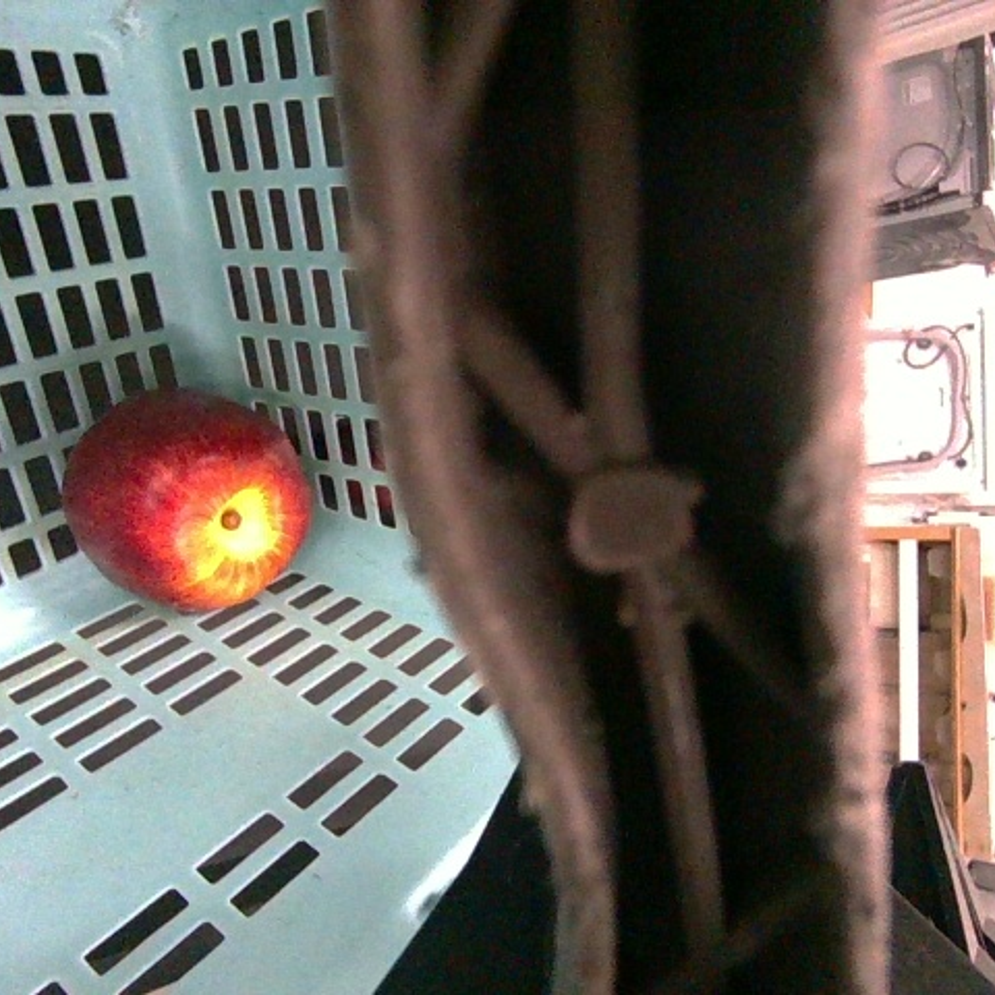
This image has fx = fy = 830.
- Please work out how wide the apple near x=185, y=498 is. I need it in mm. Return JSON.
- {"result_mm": 81}
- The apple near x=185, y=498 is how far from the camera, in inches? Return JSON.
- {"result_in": 10.7}
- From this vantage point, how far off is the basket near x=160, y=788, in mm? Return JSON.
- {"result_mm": 241}
